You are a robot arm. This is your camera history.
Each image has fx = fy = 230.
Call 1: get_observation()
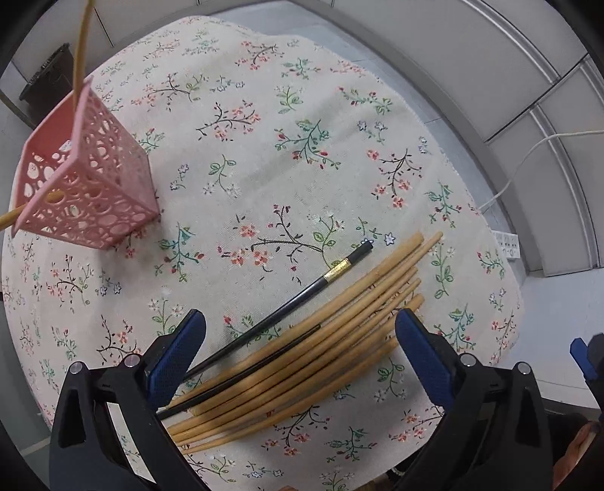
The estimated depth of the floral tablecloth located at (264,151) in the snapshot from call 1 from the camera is 6.6 in.
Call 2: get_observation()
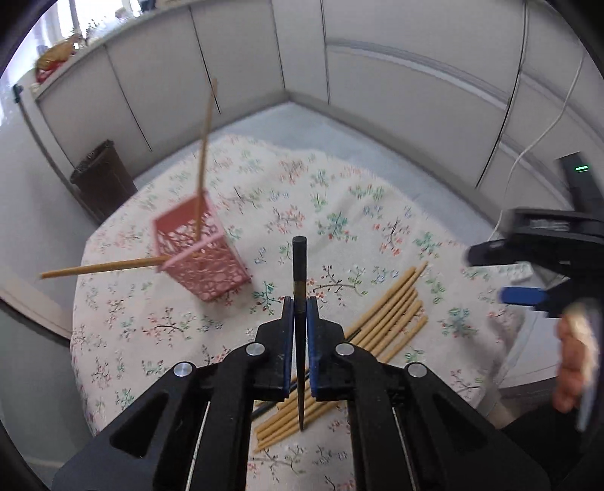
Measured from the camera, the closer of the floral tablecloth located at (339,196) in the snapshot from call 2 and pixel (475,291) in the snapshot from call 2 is pixel (475,291) in the snapshot from call 2.
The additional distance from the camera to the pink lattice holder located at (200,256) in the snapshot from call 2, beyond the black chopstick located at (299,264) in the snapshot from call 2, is 4.1 in.
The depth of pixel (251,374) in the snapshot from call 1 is 5.5 in.
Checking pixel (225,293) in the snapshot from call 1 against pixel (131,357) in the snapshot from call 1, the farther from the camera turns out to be pixel (225,293) in the snapshot from call 1.
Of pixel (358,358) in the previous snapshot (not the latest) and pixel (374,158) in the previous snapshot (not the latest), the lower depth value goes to pixel (358,358) in the previous snapshot (not the latest).
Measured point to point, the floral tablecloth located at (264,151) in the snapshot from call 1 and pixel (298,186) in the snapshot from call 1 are 1.5 in apart.
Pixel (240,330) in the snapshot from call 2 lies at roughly 9.8 in from the camera.
